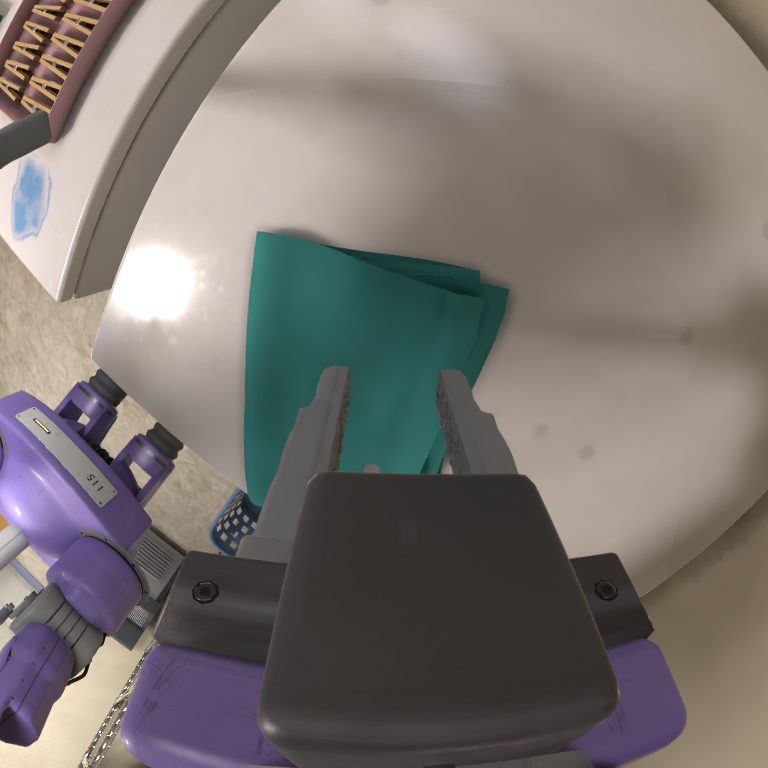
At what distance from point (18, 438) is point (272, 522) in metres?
0.686

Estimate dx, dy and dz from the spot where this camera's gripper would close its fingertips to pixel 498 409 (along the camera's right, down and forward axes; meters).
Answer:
(0.073, 0.017, 0.087)

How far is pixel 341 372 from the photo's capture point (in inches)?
6.23

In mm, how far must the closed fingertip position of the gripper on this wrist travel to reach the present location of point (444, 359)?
77

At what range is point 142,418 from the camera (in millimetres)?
1396

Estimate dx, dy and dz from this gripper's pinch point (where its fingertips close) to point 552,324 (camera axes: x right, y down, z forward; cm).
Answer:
(10.3, -3.8, 6.0)

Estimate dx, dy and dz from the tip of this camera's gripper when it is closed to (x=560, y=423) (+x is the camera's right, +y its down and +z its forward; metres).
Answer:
(0.120, 0.027, 0.084)

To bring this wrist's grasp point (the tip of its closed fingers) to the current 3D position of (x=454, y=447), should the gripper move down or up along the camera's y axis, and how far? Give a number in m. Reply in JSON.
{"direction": "down", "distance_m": 0.020}

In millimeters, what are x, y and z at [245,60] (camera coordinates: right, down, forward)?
(-93, -217, 185)

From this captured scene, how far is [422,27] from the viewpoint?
0.167 m

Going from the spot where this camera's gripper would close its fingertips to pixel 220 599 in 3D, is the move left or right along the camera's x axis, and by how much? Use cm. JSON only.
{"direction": "left", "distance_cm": 3.0}

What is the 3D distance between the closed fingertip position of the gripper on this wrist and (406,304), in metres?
0.080

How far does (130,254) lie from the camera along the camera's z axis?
248mm

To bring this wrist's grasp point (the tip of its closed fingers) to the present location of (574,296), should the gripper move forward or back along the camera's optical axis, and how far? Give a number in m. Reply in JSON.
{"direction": "forward", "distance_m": 0.051}

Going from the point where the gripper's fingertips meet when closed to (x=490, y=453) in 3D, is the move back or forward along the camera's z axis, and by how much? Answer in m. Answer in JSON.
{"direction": "back", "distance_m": 0.061}

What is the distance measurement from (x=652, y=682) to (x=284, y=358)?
0.250 meters

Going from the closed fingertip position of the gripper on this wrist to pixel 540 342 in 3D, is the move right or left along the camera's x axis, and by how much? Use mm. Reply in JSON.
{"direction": "right", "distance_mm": 96}

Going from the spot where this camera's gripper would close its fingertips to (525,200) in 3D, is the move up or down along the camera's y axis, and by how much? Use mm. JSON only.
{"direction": "up", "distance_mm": 110}

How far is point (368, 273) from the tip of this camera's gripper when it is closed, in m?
0.089

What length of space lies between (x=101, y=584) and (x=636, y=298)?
70.7cm
